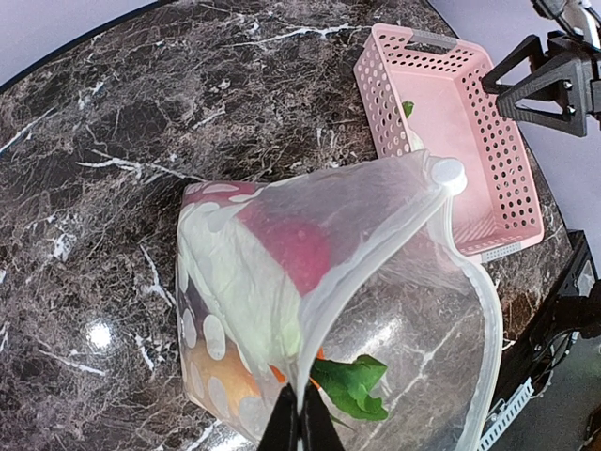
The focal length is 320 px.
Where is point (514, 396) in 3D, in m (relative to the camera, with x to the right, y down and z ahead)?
(0.363, 0.276, 0.390)

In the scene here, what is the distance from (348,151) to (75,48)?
38.8cm

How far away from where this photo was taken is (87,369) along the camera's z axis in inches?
10.64

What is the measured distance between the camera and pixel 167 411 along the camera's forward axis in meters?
0.284

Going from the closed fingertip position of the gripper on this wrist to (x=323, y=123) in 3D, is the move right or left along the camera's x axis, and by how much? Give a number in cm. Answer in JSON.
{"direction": "right", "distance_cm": 3.5}

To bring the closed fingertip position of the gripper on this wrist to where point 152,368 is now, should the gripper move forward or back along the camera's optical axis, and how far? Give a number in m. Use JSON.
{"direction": "forward", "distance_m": 0.196}

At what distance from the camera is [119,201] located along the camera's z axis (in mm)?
306

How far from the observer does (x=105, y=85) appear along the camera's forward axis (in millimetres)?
317

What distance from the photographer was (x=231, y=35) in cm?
36.6

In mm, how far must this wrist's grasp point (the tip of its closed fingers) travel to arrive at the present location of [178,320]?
232

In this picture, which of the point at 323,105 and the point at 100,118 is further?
the point at 323,105

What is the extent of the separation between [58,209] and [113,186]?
70mm

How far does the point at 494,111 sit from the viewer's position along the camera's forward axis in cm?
39.4

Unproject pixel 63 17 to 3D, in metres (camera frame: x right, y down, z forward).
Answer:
(-0.298, -0.272, 0.282)

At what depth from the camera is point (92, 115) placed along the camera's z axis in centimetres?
30.9

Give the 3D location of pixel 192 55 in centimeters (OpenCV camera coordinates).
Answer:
(-12.3, -21.2, 34.9)

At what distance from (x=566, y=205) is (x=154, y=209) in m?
0.751

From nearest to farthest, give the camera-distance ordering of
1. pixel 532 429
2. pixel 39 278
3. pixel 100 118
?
1. pixel 39 278
2. pixel 100 118
3. pixel 532 429

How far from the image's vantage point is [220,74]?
35.4 centimetres

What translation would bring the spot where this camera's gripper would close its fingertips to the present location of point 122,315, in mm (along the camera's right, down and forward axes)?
(-176, 36, 198)

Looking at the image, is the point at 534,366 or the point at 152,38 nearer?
the point at 152,38

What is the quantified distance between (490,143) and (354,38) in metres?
0.255

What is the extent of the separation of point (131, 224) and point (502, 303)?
50.9 centimetres

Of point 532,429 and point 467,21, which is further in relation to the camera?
point 467,21

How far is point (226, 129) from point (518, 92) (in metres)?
0.292

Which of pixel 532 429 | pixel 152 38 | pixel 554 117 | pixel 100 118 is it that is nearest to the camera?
pixel 554 117

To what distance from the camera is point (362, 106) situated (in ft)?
1.291
